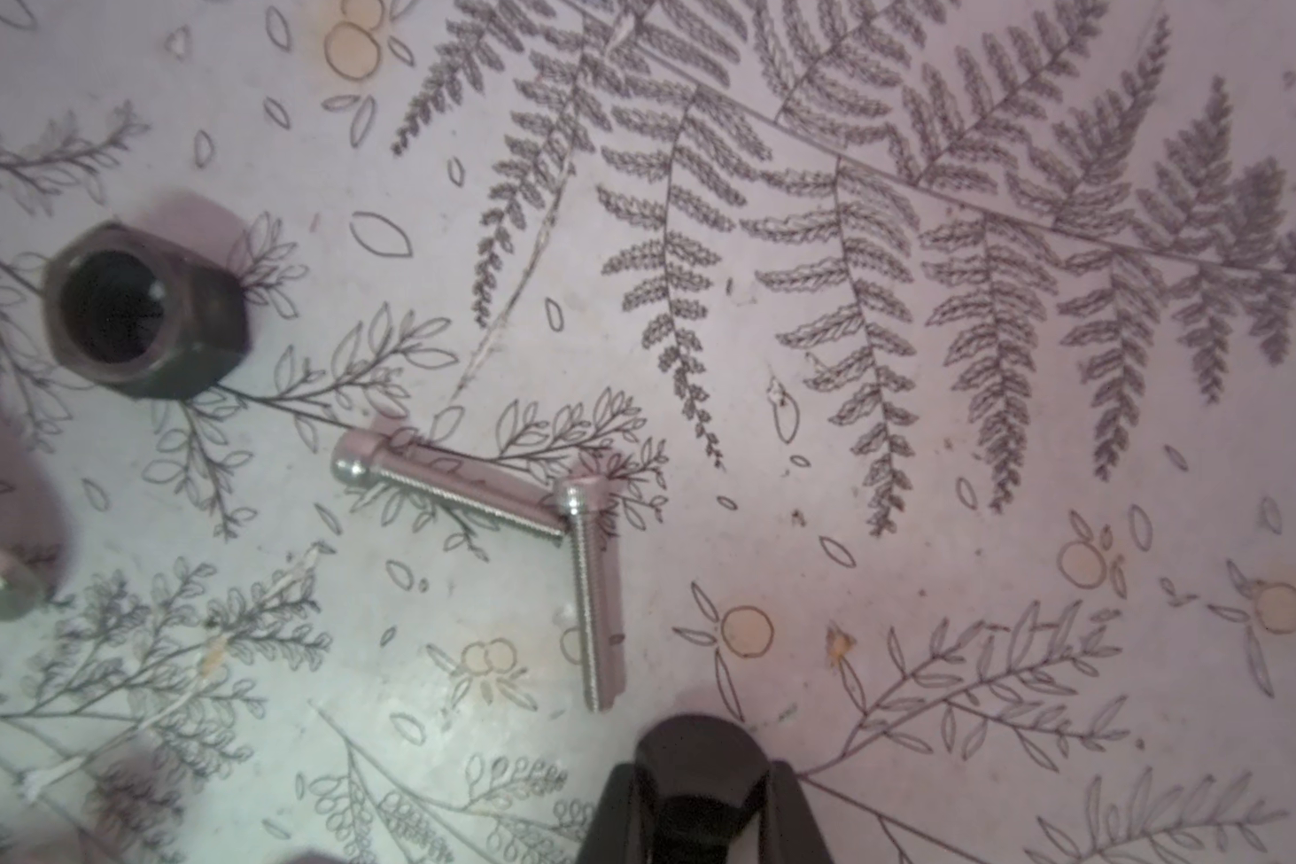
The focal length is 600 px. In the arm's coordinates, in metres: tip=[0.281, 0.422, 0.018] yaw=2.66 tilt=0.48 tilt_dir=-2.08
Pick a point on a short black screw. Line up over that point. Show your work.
Short black screw: at (694, 862)
Going straight down, the gripper lands at: (709, 787)
Offset right in the picture ≈ -0.003 m
Offset up in the picture ≈ 0.005 m, after correcting for the viewing angle (in raw pixels, the point is below the landing spot)
Picture right, in the arm's axes = (cos(yaw), sin(yaw)) = (cos(2.66), sin(2.66)) = (-0.886, 0.463)
Picture up, in the arm's axes = (-sin(yaw), cos(yaw)) = (-0.463, -0.886)
Move = offset right · picture right + offset up · picture up = -0.003 · (-0.886, 0.463) + 0.005 · (-0.463, -0.886) = (0.000, -0.006) m
New position = tip + move = (0.281, 0.422) + (0.000, -0.006) = (0.281, 0.416) m
Distance to move = √(0.000² + (-0.006)²) = 0.006 m
Lined up before the move (within 0.02 m)? 0.006 < 0.02, so yes
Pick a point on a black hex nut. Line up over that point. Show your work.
Black hex nut: at (141, 311)
Going straight down, the gripper lands at: (709, 787)
Offset right in the picture ≈ -0.092 m
Offset up in the picture ≈ 0.073 m
Picture right, in the arm's axes = (cos(yaw), sin(yaw)) = (cos(2.66), sin(2.66)) = (-0.886, 0.463)
Picture up, in the arm's axes = (-sin(yaw), cos(yaw)) = (-0.463, -0.886)
Move = offset right · picture right + offset up · picture up = -0.092 · (-0.886, 0.463) + 0.073 · (-0.463, -0.886) = (0.048, -0.107) m
New position = tip + move = (0.281, 0.422) + (0.048, -0.107) = (0.329, 0.315) m
Distance to move = √(0.048² + (-0.107)²) = 0.117 m
Lined up before the move (within 0.02 m)? 0.117 ≥ 0.02, so no
